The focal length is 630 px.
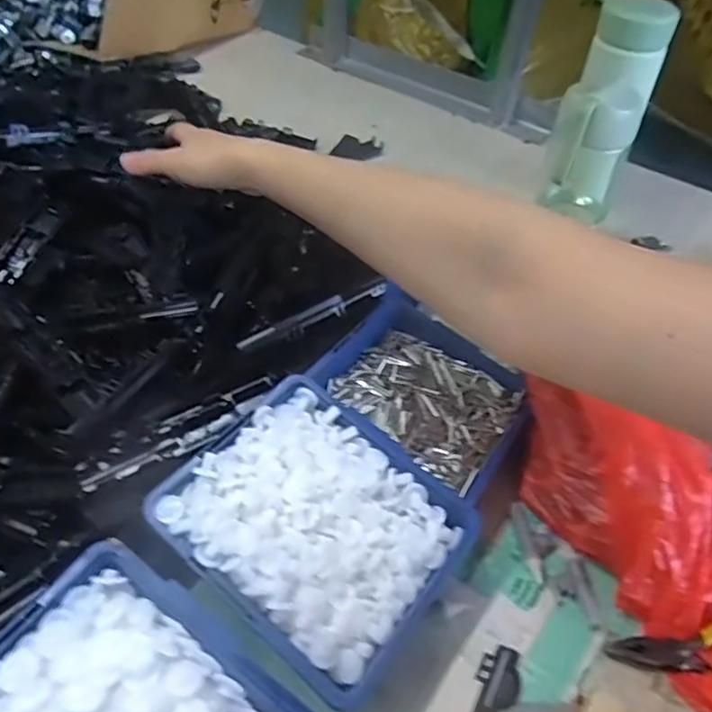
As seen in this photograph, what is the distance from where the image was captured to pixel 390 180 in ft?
1.159

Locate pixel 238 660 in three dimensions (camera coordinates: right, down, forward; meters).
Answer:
(-0.052, 0.134, 0.294)

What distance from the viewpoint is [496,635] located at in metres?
0.357

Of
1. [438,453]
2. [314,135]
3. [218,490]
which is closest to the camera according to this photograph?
[218,490]

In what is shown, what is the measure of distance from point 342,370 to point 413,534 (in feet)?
0.393

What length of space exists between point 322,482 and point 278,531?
34 mm

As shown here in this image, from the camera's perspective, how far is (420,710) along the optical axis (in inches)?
13.14

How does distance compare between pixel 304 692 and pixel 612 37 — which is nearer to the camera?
pixel 304 692

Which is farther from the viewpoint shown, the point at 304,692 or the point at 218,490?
the point at 218,490

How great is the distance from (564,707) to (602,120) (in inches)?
15.48

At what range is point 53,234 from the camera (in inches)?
18.75

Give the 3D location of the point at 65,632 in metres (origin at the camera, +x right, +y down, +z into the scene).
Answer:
(-0.127, 0.120, 0.288)

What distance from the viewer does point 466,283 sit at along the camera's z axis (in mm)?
312

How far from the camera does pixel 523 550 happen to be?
0.388 meters

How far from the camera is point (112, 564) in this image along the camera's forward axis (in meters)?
0.310

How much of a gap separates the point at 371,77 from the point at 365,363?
585 mm

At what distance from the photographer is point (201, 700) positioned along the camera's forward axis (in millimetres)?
286

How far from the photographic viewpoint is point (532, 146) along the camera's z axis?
0.737 m

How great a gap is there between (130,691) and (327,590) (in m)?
0.095

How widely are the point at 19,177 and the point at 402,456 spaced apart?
0.388m

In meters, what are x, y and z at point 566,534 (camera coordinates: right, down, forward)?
(0.126, 0.105, 0.386)

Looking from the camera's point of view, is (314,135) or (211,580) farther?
(314,135)

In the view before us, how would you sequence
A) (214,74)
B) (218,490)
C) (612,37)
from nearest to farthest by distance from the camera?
1. (218,490)
2. (612,37)
3. (214,74)
